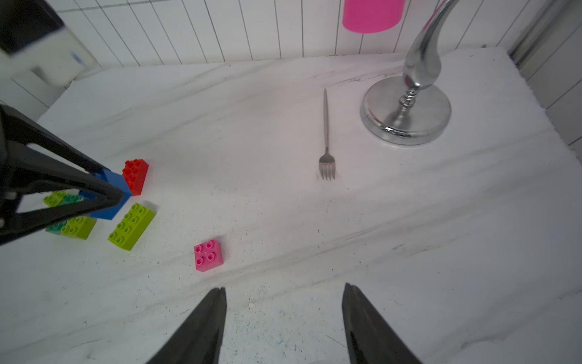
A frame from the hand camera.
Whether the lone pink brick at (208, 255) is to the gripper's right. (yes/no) No.
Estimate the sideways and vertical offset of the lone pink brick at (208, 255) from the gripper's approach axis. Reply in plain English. Aligning the claw with the lone pink brick at (208, 255) in the gripper frame takes 0.104 meters left and 0.121 meters down.
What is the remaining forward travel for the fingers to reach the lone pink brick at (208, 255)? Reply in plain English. Measured along the approach axis, the fingertips are short of the lone pink brick at (208, 255) by 0.146 meters.
